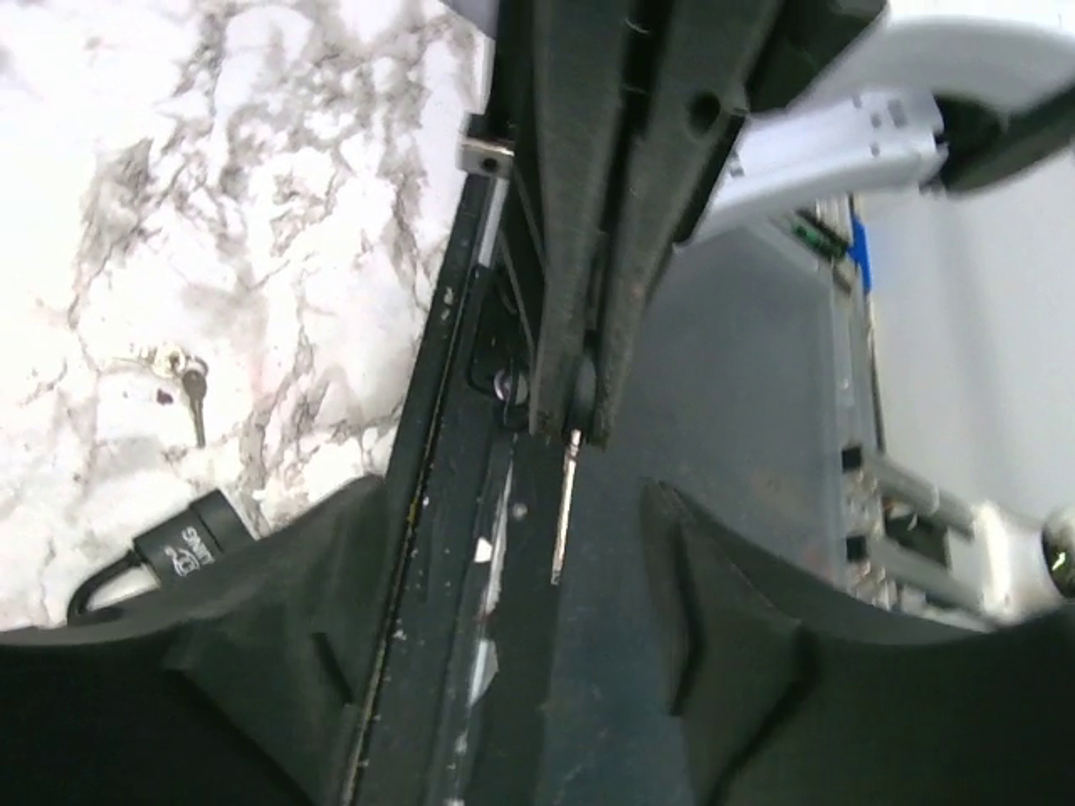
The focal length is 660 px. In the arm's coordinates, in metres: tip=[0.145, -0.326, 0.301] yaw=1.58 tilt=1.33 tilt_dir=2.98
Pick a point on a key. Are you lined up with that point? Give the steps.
Key: pixel (576, 435)
Spot straight below the gripper: (234, 610)
Offset right in the image: about 0.016 m
Offset up in the image: about 0.017 m
Image right, in the arm's axes = (cos(yaw), sin(yaw)) = (cos(1.58), sin(1.58)) = (-0.009, 1.000)
Image up, in the arm's axes = (-sin(yaw), cos(yaw)) = (-1.000, -0.009)
Move = offset right * image right + offset up * image up = 0.016 * (-0.009, 1.000) + 0.017 * (-1.000, -0.009) = (-0.017, 0.016) m
Target = tip + move = (0.145, -0.326) + (-0.017, 0.016) = (0.128, -0.310) m
Length of the move = sqrt((-0.017)^2 + 0.016^2) = 0.023 m
Lined up (within 0.02 m)? 0.023 >= 0.02, so no
